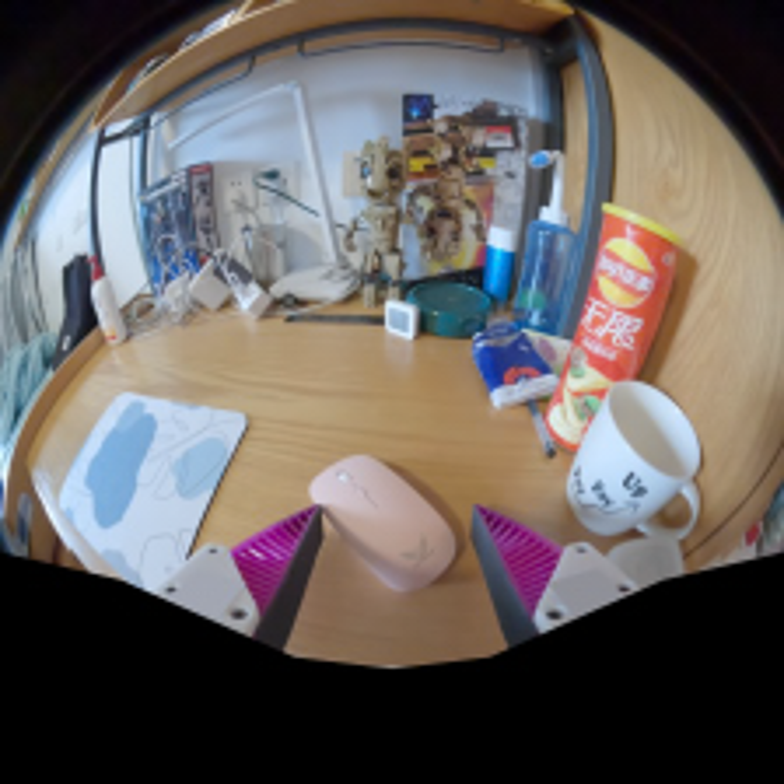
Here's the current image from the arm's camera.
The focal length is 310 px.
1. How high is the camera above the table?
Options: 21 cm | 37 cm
21 cm
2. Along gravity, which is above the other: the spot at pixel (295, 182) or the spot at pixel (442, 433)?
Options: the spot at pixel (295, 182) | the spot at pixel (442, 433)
the spot at pixel (295, 182)
